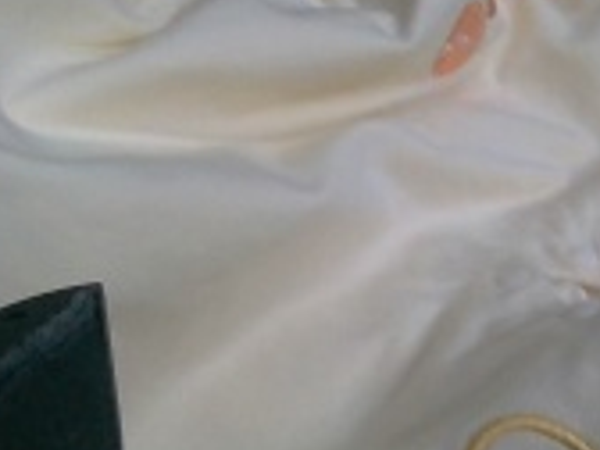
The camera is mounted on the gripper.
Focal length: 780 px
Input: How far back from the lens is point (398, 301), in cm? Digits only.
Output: 20.3
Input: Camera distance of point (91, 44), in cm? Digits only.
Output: 21.0
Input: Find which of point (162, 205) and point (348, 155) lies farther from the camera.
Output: point (348, 155)
